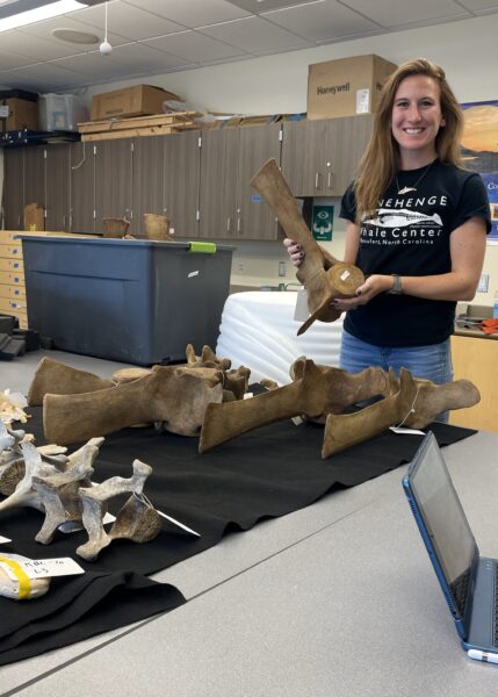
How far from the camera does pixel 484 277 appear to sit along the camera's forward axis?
3.94 meters

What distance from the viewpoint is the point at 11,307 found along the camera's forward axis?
443 cm

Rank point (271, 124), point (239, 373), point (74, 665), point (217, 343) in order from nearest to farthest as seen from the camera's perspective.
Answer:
point (74, 665)
point (239, 373)
point (217, 343)
point (271, 124)

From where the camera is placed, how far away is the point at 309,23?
403 centimetres

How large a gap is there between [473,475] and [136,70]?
519cm

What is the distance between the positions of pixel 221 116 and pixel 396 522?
15.2ft

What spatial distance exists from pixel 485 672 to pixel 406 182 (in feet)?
3.82

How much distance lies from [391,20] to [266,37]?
2.81ft

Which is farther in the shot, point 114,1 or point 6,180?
point 6,180

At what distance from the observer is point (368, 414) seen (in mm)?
1083

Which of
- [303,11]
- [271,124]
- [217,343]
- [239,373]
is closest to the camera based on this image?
[239,373]

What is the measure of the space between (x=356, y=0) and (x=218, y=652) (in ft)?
12.3

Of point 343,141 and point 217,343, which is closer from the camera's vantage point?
point 217,343

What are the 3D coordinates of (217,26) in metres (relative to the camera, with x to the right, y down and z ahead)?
(-0.19, -2.00, 4.17)

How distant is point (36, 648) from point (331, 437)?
0.59 metres

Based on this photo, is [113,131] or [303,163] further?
[113,131]

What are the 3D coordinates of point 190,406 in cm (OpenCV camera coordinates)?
(-9, 9, 107)

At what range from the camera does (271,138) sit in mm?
4551

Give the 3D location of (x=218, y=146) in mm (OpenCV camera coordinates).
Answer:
(-218, -1451, 4828)

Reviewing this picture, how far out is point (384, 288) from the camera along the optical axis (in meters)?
1.36

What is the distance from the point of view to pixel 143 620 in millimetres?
591

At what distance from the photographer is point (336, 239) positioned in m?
4.61

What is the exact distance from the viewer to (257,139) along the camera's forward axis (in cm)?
463
